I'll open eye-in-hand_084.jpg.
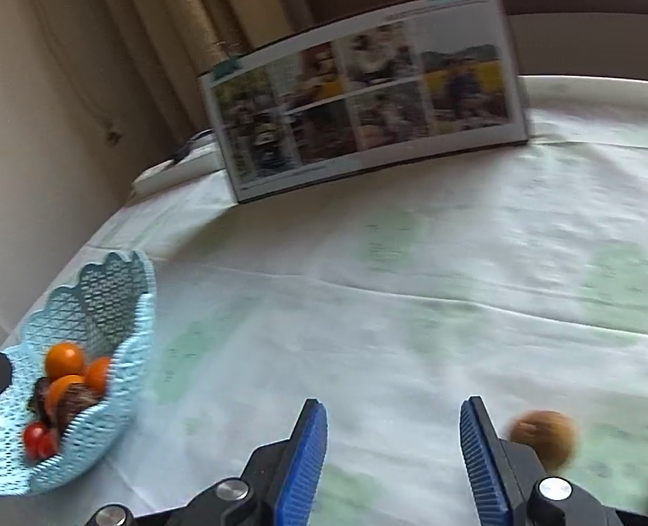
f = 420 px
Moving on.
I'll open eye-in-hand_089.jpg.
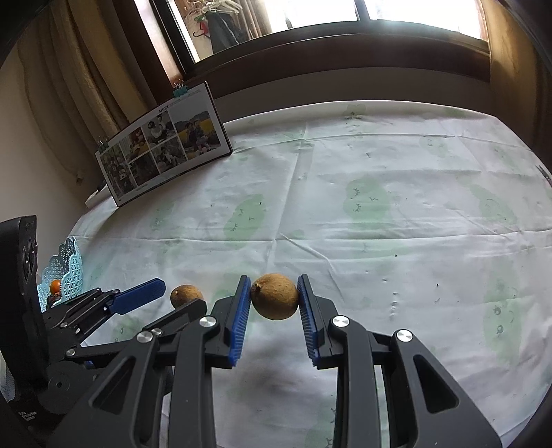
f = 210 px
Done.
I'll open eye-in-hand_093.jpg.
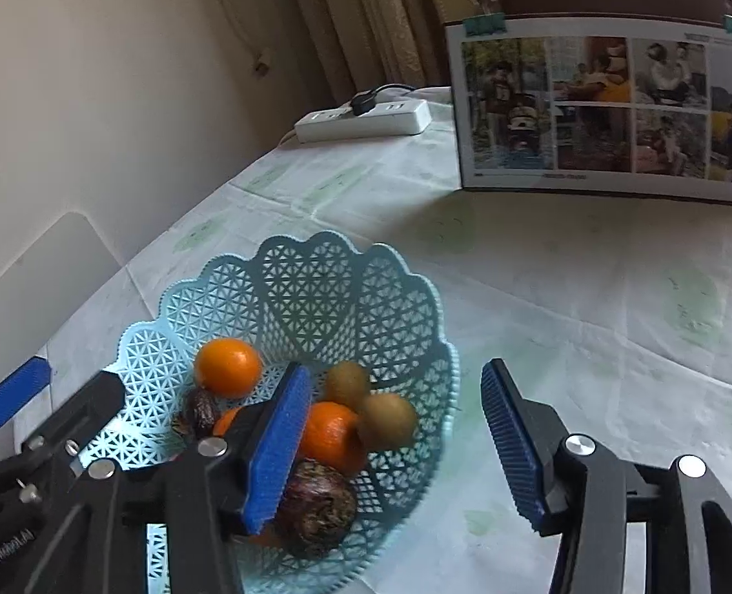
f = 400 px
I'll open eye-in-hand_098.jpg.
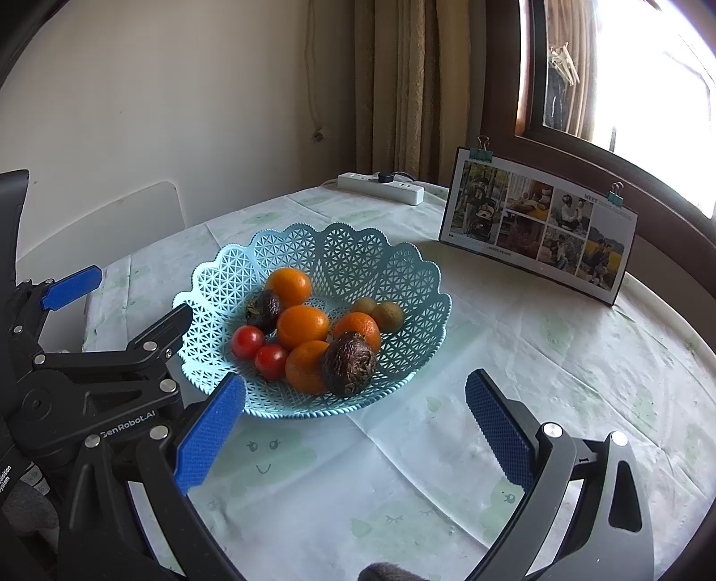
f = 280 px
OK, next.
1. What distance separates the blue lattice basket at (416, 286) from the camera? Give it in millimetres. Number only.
237
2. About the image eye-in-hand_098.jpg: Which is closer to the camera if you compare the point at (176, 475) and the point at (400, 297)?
point at (176, 475)
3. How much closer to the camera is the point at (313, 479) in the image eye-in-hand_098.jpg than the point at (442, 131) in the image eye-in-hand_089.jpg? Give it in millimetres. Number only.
87
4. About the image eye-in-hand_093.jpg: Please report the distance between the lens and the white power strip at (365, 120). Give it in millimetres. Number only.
453
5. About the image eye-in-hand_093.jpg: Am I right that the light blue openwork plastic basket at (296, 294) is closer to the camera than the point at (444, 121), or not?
Yes.
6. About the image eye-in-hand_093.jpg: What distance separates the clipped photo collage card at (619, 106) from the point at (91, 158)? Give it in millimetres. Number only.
792
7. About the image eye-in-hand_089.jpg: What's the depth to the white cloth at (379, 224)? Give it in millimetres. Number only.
166
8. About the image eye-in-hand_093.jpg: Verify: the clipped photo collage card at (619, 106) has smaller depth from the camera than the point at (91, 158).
Yes.
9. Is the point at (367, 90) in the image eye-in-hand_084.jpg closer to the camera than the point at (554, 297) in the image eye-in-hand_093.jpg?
No.
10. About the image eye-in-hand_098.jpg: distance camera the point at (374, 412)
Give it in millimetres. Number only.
183
